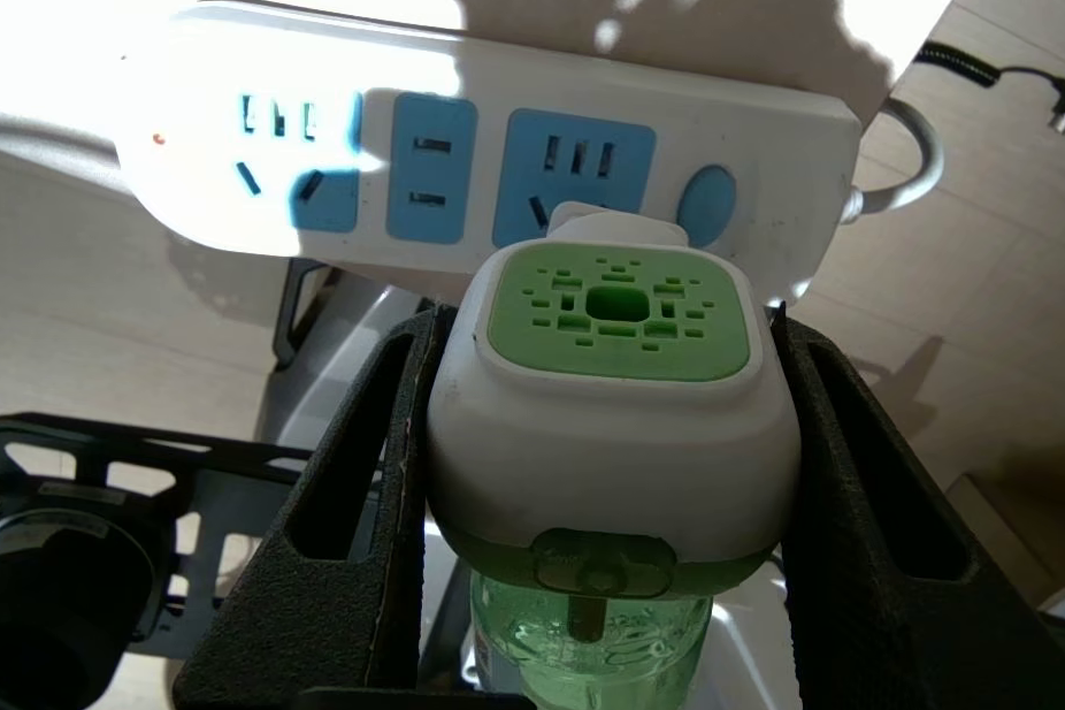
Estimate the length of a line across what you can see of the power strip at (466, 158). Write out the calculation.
Physical size ~ 18.9 cm
Edge pixels: (118, 109), (841, 212)
Size in pixels = sqrt((841 - 118)**2 + (212 - 109)**2) = 730 px
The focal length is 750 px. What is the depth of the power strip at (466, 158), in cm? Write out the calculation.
Depth = focal length * physical size / size in pixels = 750 * 18.9 / 730 = 19.4 cm
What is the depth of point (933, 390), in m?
1.190
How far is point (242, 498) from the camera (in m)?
0.417
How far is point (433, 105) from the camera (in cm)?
18.7
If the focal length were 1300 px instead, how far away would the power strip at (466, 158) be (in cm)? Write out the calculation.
Depth = focal length * physical size / size in pixels = 1300 * 18.9 / 730 = 33.7 cm
